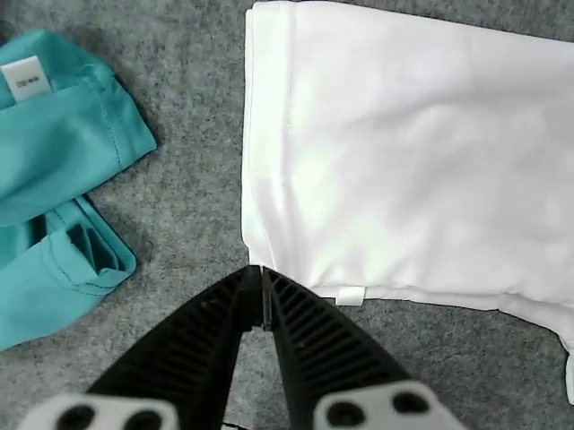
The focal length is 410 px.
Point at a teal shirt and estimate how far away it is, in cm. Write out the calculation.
Location: (54, 179)
Endpoints: (78, 47), (78, 318)
Apparent span = 318 - 47 = 271 px
Actual span ~ 13.1 cm
Depth = focal length * actual span / apparent span = 410 * 13.1 / 271 = 19.8 cm
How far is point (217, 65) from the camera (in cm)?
19.9
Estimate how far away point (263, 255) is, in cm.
21.3
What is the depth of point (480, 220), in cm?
20.8
